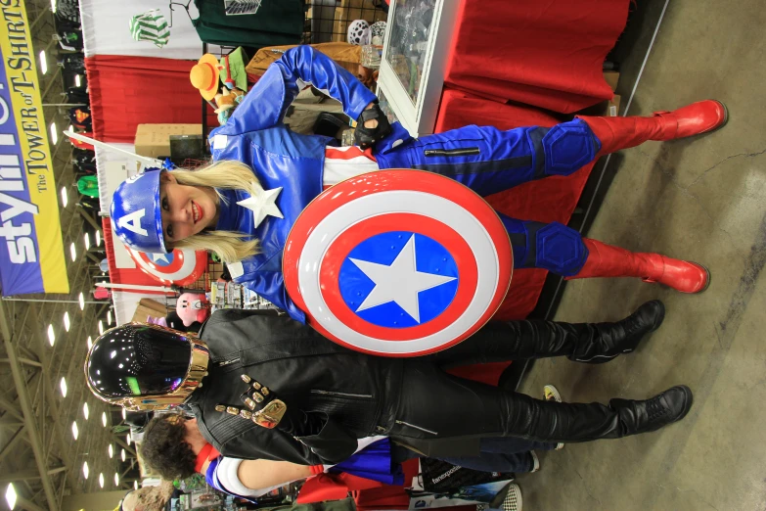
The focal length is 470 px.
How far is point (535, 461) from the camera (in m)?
2.852
